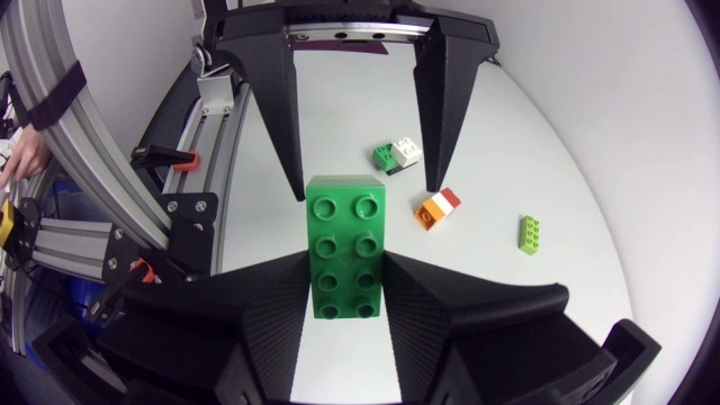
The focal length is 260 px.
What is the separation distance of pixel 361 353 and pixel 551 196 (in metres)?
0.500

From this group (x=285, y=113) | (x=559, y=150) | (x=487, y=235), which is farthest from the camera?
(x=559, y=150)

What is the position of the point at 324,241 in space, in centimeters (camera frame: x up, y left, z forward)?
(-2.1, 1.0, 10.0)

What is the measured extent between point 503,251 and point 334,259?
1.139 feet

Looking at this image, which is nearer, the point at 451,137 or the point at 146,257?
the point at 451,137

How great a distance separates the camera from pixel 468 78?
104mm

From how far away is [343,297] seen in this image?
0.348ft

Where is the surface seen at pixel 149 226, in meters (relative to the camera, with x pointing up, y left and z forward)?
(-0.029, 0.156, 0.152)

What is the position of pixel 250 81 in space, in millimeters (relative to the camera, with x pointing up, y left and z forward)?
(46, 43, 96)

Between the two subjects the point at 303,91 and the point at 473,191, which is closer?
the point at 473,191

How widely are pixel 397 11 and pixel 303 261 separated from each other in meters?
0.120

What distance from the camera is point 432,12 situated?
101 mm

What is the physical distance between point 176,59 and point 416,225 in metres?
2.178

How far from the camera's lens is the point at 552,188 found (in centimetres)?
45.1

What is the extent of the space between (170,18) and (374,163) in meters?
2.040

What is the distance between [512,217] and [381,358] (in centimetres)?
31.7

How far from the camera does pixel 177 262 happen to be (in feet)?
0.609

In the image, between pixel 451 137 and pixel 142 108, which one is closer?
pixel 451 137

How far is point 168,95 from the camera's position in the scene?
150.4cm

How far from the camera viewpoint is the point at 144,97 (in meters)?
1.191

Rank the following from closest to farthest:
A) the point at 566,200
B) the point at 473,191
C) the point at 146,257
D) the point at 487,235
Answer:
the point at 146,257 → the point at 487,235 → the point at 473,191 → the point at 566,200

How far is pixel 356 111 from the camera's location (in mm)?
466

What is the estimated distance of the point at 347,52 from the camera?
61.9cm
